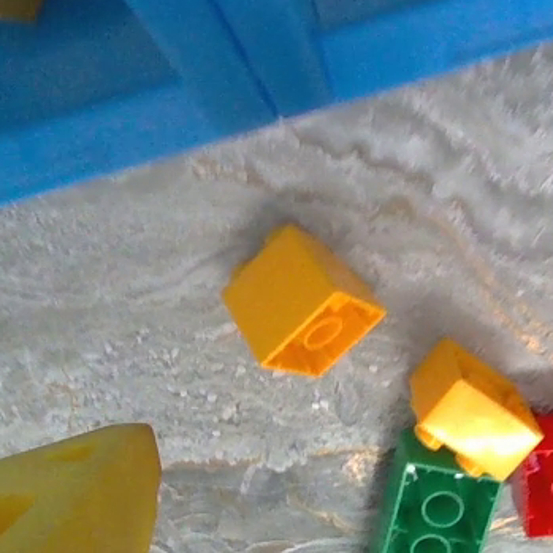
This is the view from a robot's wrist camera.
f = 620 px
(1) With a gradient filter shading the lower part of the frame, which of the green brick at x=436, y=515 or the yellow brick at x=471, y=412 receives heavier shading?
Solution: the green brick
(2) Is a small leftward camera yaw a good way to centre the yellow brick at x=471, y=412?
Solution: no
(3) If the camera panned left, would the yellow brick at x=471, y=412's distance from the centre of the view grow?
Solution: yes
